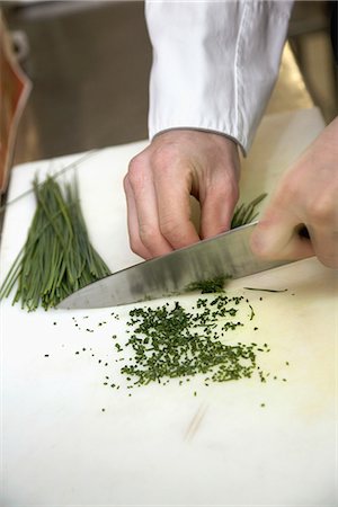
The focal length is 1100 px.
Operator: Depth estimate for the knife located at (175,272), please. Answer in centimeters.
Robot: 92.1
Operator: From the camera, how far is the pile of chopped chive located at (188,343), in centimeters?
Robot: 89.1
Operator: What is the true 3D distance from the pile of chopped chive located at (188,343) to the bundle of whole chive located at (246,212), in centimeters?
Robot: 16.2
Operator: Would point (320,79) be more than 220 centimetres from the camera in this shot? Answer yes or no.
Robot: No.
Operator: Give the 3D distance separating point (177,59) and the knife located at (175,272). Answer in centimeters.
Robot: 22.1
